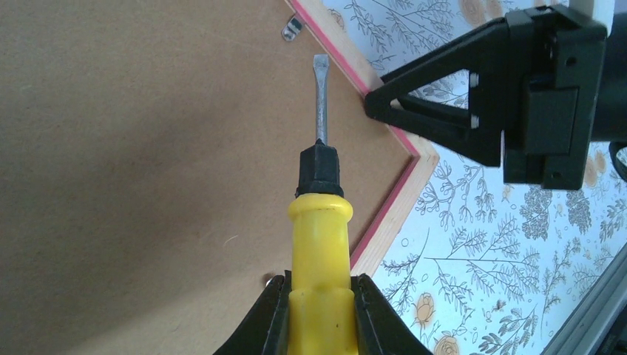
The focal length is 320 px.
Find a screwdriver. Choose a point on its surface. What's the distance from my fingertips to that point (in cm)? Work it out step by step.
Where the fingertips would meet: pixel (321, 292), depth: about 9.5 cm
Screwdriver: pixel (323, 329), depth: about 7.1 cm
Forward = object depth - fingertip depth = 7.1 - 9.5 = -2.4 cm
Right of the fingertips: about 0.0 cm
Down from the fingertips: about 0.0 cm
Distance = sqrt(forward^2 + right^2 + down^2) = sqrt((-2.4)^2 + 0.0^2 + 0.0^2) = 2.4 cm
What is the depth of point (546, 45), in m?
0.134
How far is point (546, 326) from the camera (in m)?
0.292
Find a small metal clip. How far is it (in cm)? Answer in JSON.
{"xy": [293, 29], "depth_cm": 19.0}
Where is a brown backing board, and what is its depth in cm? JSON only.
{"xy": [157, 90], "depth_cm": 15.1}
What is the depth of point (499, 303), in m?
0.262
